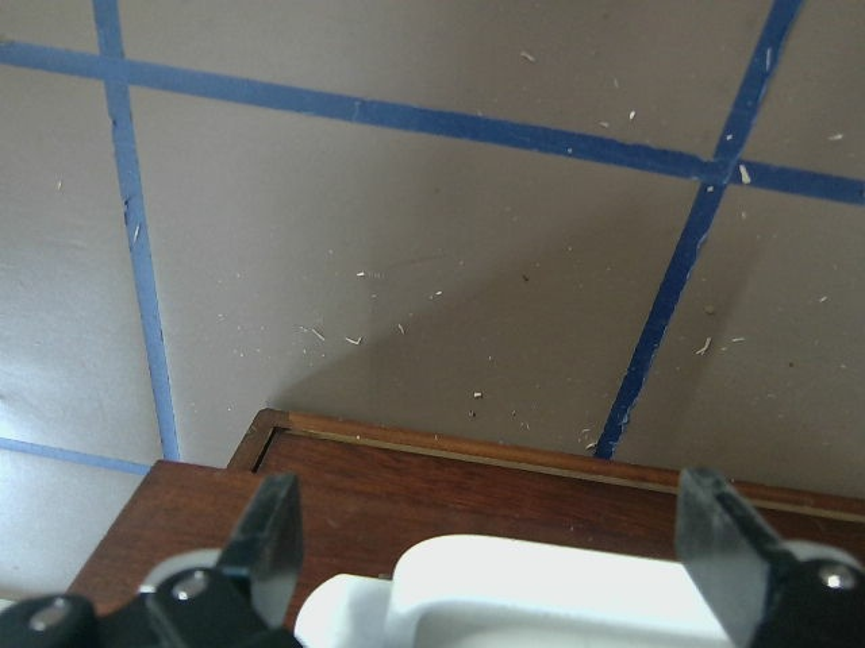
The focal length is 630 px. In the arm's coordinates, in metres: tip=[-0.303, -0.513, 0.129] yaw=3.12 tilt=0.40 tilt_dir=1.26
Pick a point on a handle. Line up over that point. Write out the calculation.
Handle: pixel (343, 614)
Going straight down, the gripper lands at: (511, 241)
Gap right in the picture ≈ -0.043 m
Gap up in the picture ≈ -0.059 m
Picture right, in the arm's axes = (cos(yaw), sin(yaw)) = (cos(3.12), sin(3.12)) = (-1.000, 0.022)
Picture up, in the arm's axes = (-sin(yaw), cos(yaw)) = (-0.022, -1.000)
Move = gap right × picture right + gap up × picture up = -0.043 × (-1.000, 0.022) + (-0.059) × (-0.022, -1.000) = (0.044, 0.058) m
Goal = tip + move = (-0.303, -0.513) + (0.044, 0.058) = (-0.259, -0.455) m
Length of the move = √(0.044² + 0.058²) = 0.073 m
Lined up already (within 0.02 m)? 0.073 ≥ 0.02, so no
